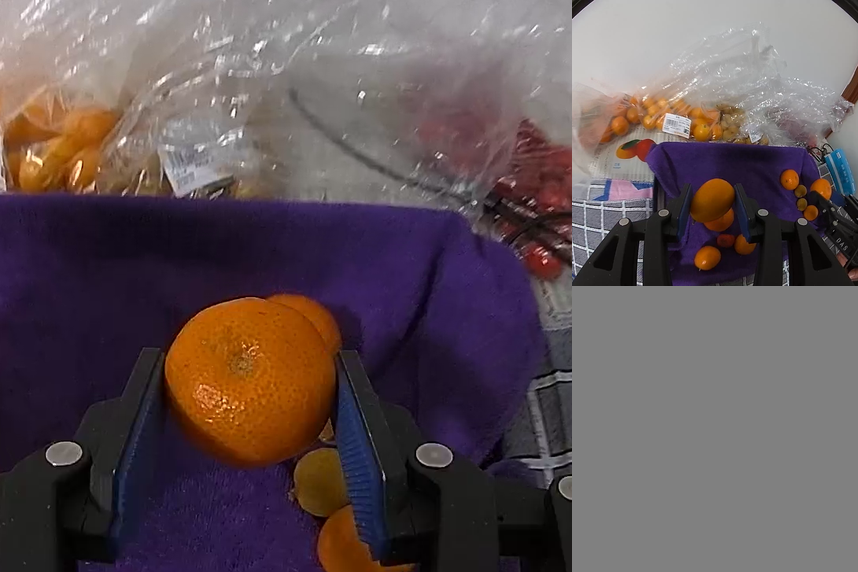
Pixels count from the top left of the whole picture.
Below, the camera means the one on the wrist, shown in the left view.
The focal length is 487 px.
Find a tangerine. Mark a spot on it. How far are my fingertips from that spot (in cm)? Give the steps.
Where the fingertips would meet: pixel (253, 373), depth ≈ 12.9 cm
Tangerine: pixel (250, 393), depth ≈ 9.7 cm
Ahead = object depth - fingertip depth = 9.7 - 12.9 = -3.2 cm
Right of the fingertips ≈ -0.1 cm
Down from the fingertips ≈ -0.5 cm
Straight-line distance = √(ahead² + right² + down²) = √((-3.2)² + (-0.1)² + (-0.5)²) = 3.2 cm
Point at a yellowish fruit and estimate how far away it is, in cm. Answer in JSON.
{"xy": [319, 480], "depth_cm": 15.6}
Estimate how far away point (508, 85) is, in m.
0.180
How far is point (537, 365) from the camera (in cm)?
16.7
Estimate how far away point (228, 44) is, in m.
0.227
